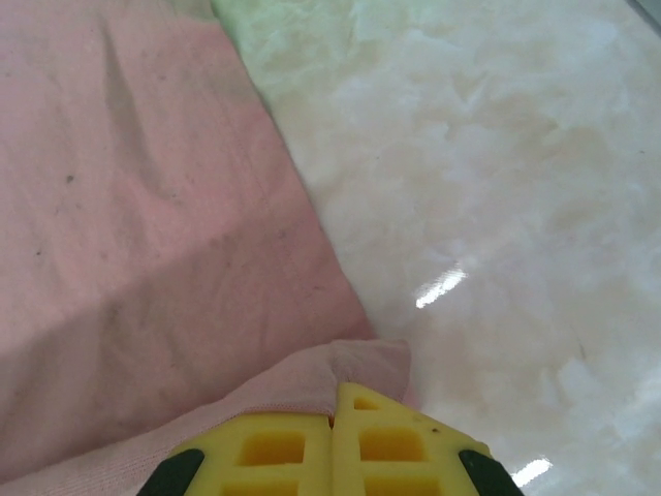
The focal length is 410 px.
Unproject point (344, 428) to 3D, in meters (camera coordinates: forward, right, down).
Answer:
(0.070, 0.002, 0.030)

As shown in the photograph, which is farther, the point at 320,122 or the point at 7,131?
the point at 7,131

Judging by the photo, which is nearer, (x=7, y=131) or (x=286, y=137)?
(x=286, y=137)

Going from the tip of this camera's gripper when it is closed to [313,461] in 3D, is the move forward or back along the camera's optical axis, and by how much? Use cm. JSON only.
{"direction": "back", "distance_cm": 3.3}

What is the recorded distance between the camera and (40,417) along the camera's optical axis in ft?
0.63

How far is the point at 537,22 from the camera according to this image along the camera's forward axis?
195 mm

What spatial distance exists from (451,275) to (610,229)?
7.2 cm

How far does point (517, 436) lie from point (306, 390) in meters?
0.13

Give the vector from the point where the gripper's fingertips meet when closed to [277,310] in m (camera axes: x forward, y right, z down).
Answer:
(0.094, -0.025, -0.009)

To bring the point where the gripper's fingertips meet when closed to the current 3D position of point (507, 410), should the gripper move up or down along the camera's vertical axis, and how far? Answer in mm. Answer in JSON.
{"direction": "down", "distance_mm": 31}

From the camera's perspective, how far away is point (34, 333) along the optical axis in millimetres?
201

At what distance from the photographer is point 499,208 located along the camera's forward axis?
0.18m

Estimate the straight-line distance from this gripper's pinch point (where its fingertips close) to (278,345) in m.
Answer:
0.10

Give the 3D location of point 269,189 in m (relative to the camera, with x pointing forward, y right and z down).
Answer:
(0.197, -0.030, -0.030)

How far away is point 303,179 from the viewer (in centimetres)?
19.7

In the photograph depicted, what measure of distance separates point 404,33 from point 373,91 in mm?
35

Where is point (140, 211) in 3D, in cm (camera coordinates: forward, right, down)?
(20.4, -9.6, -2.1)

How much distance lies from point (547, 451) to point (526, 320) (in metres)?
0.05

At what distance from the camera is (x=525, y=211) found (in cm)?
18.1

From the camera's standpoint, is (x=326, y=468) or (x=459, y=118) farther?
(x=459, y=118)

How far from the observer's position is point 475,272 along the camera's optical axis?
0.590ft

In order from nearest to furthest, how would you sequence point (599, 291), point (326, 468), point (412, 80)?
point (326, 468), point (599, 291), point (412, 80)

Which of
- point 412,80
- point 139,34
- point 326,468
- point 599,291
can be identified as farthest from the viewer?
point 139,34

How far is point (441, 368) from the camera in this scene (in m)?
0.17

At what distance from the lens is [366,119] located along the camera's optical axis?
19.7 centimetres

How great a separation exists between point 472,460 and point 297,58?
0.657ft

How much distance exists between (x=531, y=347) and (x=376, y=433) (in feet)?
0.42
